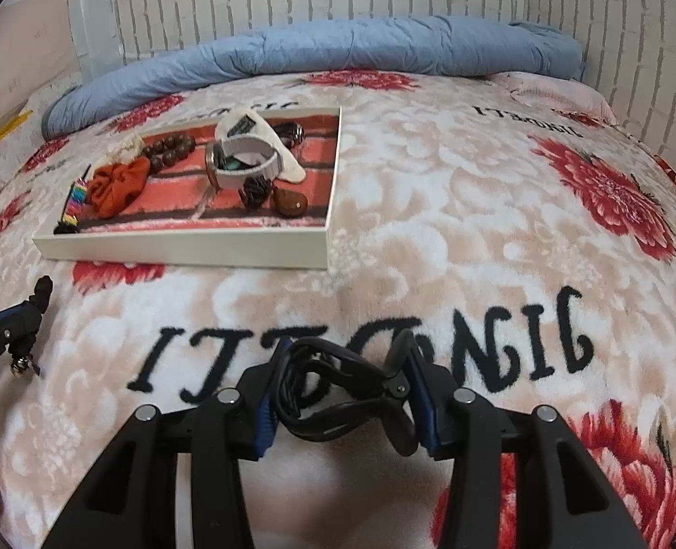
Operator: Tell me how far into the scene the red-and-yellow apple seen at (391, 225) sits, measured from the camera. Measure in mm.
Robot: I can't find the red-and-yellow apple in this picture.
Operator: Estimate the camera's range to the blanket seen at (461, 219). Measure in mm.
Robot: 206 mm
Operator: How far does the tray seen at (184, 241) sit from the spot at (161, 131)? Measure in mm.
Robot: 292 mm
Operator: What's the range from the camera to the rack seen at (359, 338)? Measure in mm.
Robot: I don't see the rack anywhere in the frame.
